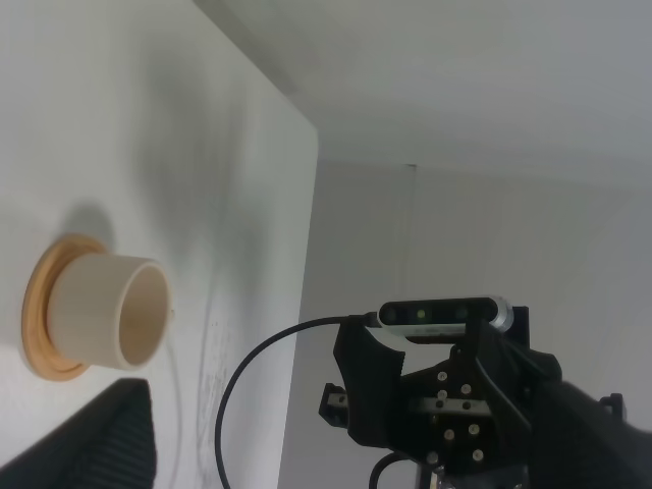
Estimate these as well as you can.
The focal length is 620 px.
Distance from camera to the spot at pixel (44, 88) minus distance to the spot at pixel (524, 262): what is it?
-603 mm
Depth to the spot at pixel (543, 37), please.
485 mm
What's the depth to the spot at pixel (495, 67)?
545 mm
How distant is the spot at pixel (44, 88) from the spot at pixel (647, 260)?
796 mm
